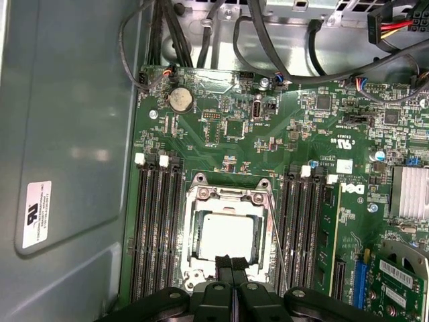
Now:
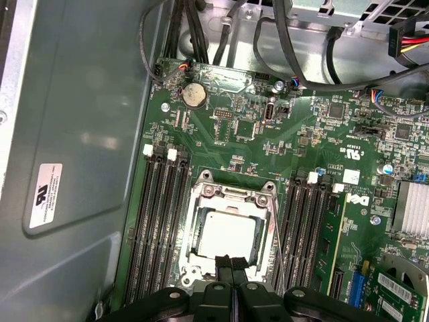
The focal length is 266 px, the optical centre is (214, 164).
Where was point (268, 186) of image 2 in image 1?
[263, 184]
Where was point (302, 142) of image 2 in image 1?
[293, 136]
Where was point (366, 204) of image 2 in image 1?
[362, 192]
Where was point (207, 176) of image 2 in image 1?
[201, 179]
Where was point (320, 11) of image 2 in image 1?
[298, 4]
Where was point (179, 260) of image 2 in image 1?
[181, 265]
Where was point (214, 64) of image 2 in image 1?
[198, 66]
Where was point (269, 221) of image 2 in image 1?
[267, 218]
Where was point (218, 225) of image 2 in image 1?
[217, 226]
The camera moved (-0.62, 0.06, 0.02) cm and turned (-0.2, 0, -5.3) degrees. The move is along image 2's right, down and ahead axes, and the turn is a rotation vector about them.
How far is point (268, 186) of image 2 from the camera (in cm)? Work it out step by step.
In image 1: (263, 184)
Lens distortion: small
Without the rotation = (263, 184) rotated by (0.2, 0, 5.3) degrees = (261, 188)
Parallax in x = 261 − 268 = -7 px, too small to triangulate
Depth by eye ≈ 22.8 cm
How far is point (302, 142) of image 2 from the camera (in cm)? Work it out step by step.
In image 1: (293, 136)
Lens distortion: small
Without the rotation = (293, 136) rotated by (0.2, 0, 5.3) degrees = (295, 142)
Parallax in x = 295 − 302 = -7 px, too small to triangulate
Depth by eye ≈ 22.7 cm
